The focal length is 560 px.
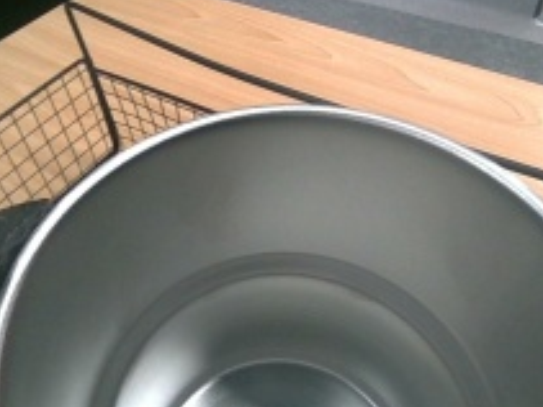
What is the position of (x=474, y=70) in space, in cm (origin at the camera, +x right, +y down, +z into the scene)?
(15.8, -10.4, 44.7)

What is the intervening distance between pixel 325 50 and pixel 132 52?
6.72 inches

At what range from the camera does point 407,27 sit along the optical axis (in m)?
1.694

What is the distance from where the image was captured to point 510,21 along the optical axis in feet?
5.352

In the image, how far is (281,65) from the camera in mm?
467

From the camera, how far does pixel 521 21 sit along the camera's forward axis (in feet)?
5.308

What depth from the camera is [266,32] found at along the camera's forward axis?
1.657ft

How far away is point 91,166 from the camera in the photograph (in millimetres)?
379

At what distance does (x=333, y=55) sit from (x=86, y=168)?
0.226 meters

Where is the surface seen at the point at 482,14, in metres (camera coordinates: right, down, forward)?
(0.610, -0.551, 1.664)

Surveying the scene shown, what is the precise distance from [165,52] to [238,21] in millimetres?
79

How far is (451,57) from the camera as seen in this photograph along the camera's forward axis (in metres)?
1.578

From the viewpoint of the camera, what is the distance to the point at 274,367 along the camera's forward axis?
3.82 inches

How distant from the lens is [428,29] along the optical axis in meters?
1.680

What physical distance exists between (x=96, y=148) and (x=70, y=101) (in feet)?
0.212

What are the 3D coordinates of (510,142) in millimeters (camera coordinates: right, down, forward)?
(160, -41, 388)
